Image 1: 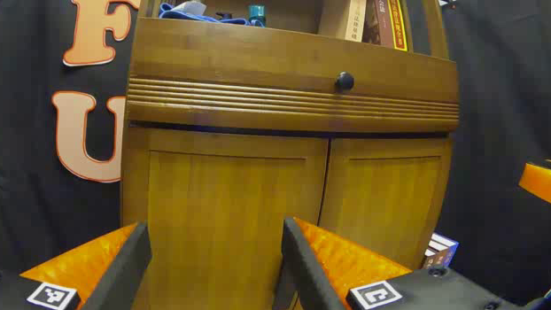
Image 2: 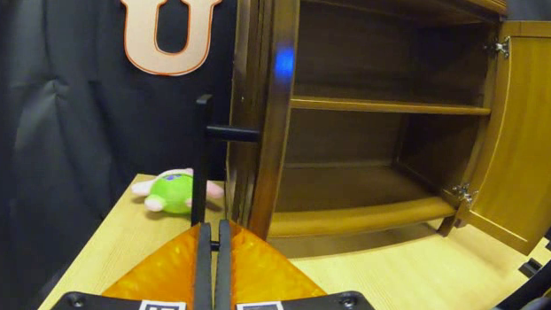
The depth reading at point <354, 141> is 73.3 cm.
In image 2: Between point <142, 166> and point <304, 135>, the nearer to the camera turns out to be point <304, 135>.
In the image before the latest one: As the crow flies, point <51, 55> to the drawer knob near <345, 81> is 82.5 cm.
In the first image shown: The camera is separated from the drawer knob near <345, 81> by 37.0 cm.
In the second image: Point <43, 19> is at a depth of 54.6 cm.
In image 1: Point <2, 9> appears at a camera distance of 48.4 cm.
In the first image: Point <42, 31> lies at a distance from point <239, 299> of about 98.0 cm.
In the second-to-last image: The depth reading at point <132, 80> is 29.9 cm.
